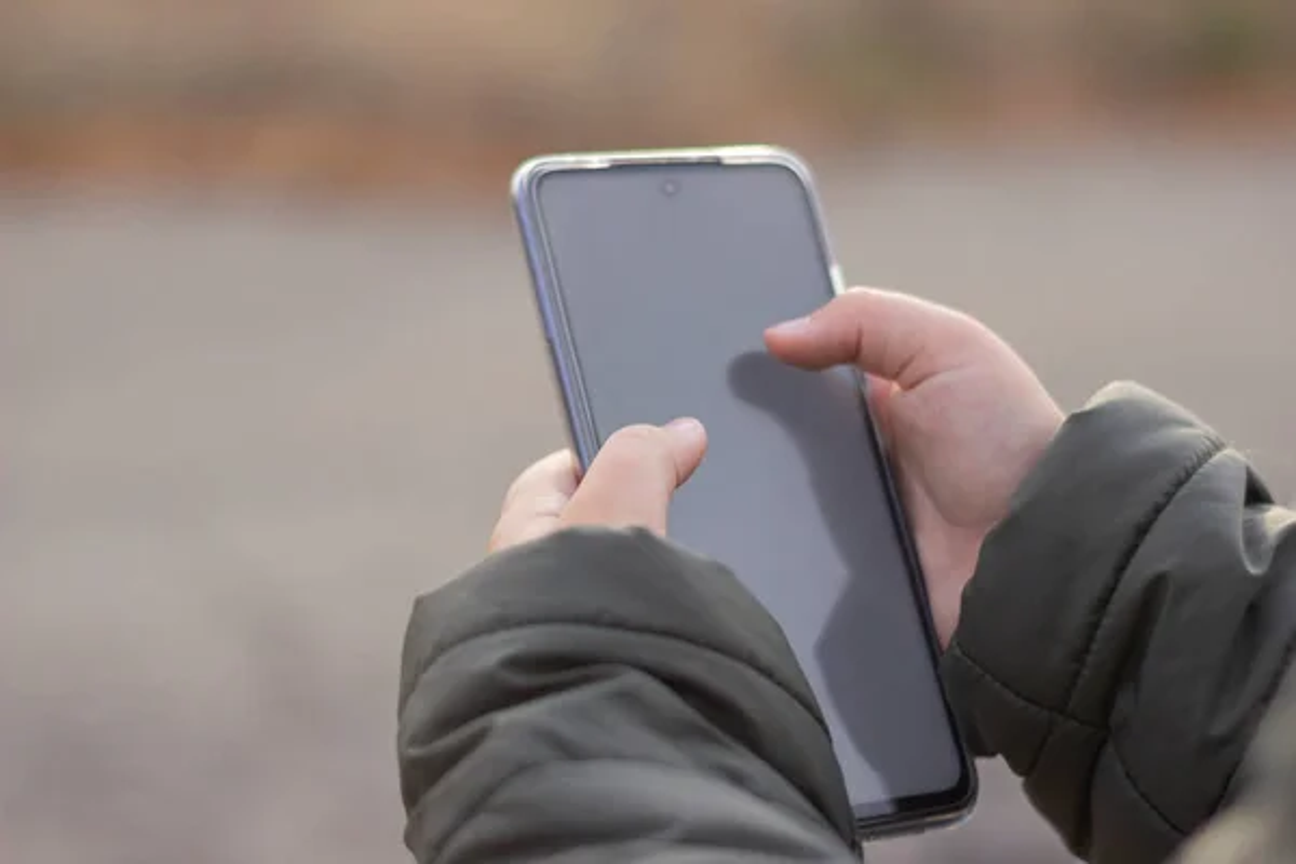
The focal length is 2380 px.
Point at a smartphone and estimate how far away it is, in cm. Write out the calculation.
Position in the image: (774, 433)
Endpoints: (605, 154), (949, 815)
Apparent size = sqrt((949 - 605)^2 + (815 - 154)^2) = 745 px
Physical size ≈ 16.8 cm
Distance = focal length * physical size / apparent size = 2380 * 16.8 / 745 = 53.7 cm
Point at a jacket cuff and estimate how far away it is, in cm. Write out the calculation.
Position in the image: (1063, 567)
Endpoints: (973, 744), (1154, 394)
Apparent size = sqrt((1154 - 973)^2 + (744 - 394)^2) = 394 px
Physical size ≈ 7.8 cm
Distance = focal length * physical size / apparent size = 2380 * 7.8 / 394 = 47.1 cm
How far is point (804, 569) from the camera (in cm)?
52.5
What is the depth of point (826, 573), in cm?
52.7
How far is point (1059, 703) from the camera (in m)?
0.469
